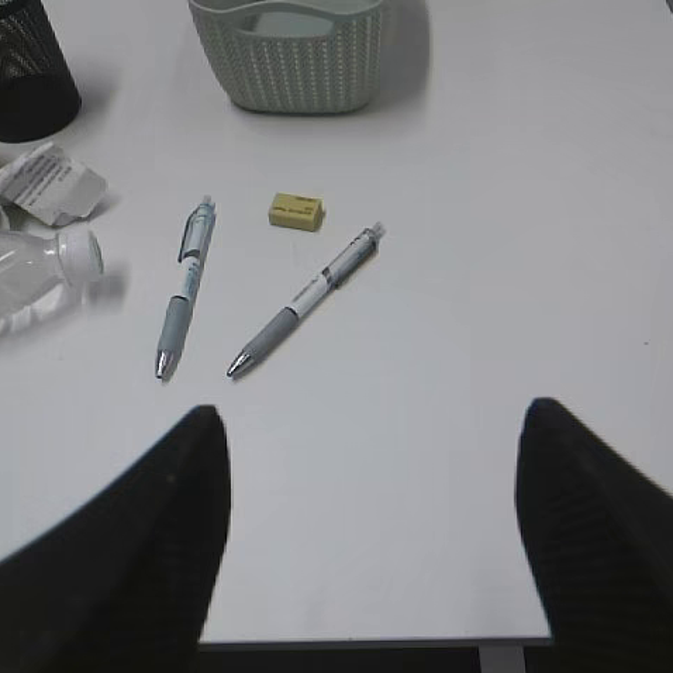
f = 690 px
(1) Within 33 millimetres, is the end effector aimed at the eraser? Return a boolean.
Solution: False
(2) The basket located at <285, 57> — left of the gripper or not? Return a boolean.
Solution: True
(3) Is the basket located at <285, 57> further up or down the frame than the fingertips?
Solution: The basket located at <285, 57> is further up in the frame.
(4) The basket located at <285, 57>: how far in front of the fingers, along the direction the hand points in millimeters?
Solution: Roughly 423 millimetres ahead of the tips.
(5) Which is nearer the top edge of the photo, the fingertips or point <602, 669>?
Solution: The fingertips are nearer the top of the photo than point <602, 669>.
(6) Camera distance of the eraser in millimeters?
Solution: It's 462 millimetres away.
